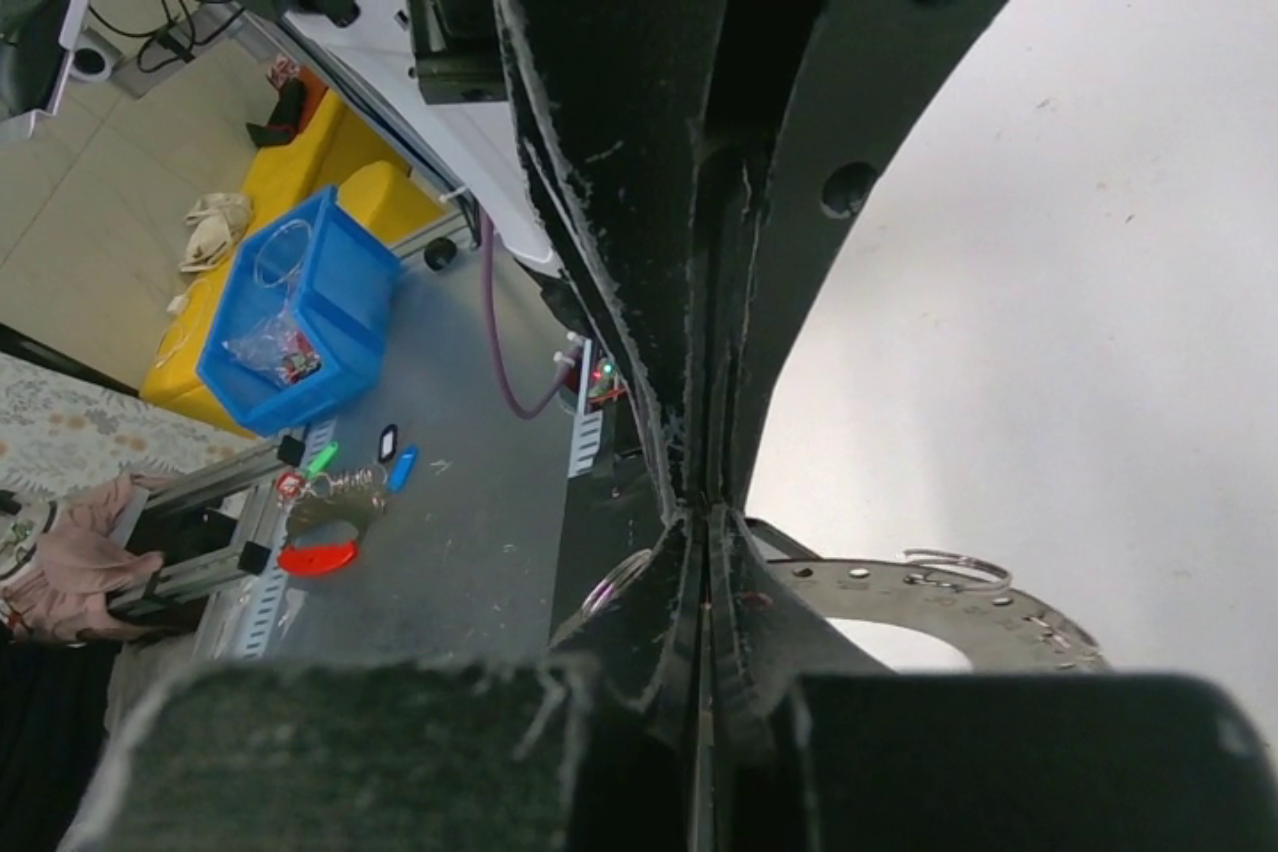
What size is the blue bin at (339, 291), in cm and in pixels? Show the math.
Actual span ≈ 24.3 cm
Opposite edges: (212, 389), (388, 249)
Span in pixels = sqrt((388 - 212)^2 + (389 - 249)^2) = 225 px
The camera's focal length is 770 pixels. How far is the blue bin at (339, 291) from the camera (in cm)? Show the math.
Depth = focal length * actual span / span in pixels = 770 * 24.3 / 225 = 83.2 cm
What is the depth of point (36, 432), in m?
2.050
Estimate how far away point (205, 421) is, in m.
2.443
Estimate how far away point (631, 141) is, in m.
0.089
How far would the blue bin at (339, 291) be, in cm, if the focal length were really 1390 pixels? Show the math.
Depth = focal length * actual span / span in pixels = 1390 * 24.3 / 225 = 150.1 cm
